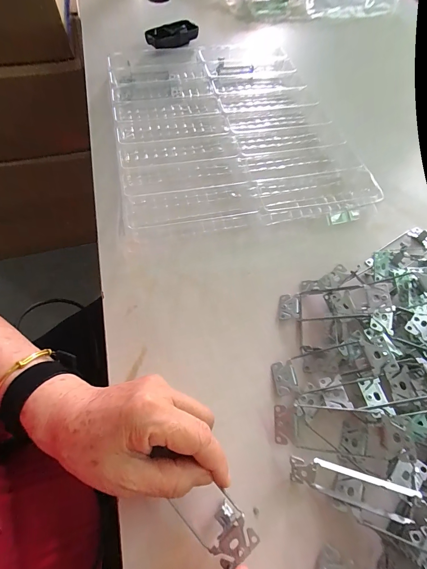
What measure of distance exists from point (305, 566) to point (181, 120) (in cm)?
54.4

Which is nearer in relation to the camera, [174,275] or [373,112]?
[174,275]

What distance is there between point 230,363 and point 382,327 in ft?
0.486

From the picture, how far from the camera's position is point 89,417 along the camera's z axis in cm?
20.5

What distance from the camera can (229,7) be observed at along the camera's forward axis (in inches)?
27.25

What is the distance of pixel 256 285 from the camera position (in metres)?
0.337

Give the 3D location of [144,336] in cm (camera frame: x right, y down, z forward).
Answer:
(-7.3, 5.6, 30.1)

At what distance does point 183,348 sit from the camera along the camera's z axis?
30.0cm

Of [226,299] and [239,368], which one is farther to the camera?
[226,299]

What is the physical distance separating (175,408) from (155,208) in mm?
261

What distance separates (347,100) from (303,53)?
0.826 ft

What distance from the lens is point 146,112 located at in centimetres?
48.0

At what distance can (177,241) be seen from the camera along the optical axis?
360 millimetres

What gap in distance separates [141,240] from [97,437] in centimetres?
22.7

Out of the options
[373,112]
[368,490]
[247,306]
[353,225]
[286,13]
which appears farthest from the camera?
[373,112]

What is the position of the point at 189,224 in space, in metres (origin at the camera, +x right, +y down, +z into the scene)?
(-0.031, -0.079, 0.371)

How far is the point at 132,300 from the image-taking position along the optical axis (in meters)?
0.320

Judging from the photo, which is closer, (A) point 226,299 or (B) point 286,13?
(A) point 226,299

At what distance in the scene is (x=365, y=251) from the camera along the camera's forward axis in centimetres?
36.4

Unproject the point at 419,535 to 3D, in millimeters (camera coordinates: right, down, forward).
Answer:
(151, 184, 208)

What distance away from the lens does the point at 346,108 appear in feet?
3.096

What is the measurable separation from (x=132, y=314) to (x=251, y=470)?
189mm

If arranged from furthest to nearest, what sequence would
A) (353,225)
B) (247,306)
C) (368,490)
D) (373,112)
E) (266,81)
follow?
(373,112), (266,81), (353,225), (247,306), (368,490)
